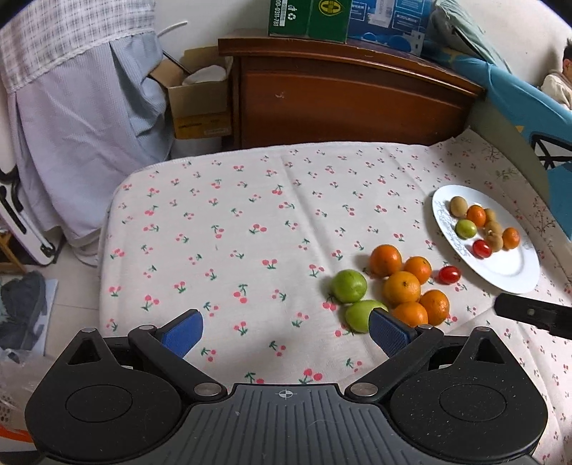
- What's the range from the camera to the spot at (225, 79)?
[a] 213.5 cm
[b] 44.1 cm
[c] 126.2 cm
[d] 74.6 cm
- [b] 44.1 cm
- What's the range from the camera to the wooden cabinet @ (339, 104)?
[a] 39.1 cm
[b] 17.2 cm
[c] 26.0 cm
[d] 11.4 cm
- [a] 39.1 cm
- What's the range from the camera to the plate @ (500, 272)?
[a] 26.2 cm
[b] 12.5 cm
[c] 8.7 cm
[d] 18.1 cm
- [a] 26.2 cm
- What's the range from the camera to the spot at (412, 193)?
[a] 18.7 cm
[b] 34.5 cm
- [b] 34.5 cm
